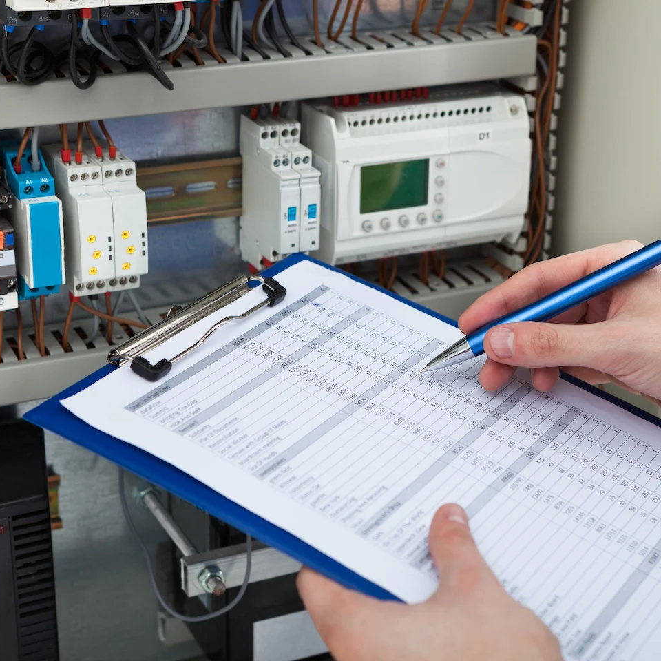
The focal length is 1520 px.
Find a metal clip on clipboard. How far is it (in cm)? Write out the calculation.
Location: (191, 319)
Opposite edges: (116, 363), (275, 279)
Size in the image = √((275 - 116)² + (363 - 279)²) = 180 px
Real size ≈ 8.8 cm
Depth = focal length × real size / size in the image = 1520 × 8.8 / 180 = 74.3 cm
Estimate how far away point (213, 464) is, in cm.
66.3
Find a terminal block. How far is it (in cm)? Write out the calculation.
Location: (35, 226)
Opposite edges: (14, 142), (45, 293)
Size in the image = √((45 - 14)² + (293 - 142)²) = 154 px
Real size ≈ 8.7 cm
Depth = focal length × real size / size in the image = 1520 × 8.7 / 154 = 85.9 cm
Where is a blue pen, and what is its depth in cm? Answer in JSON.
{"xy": [568, 295], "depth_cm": 73.9}
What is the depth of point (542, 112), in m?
1.001
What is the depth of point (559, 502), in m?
0.675
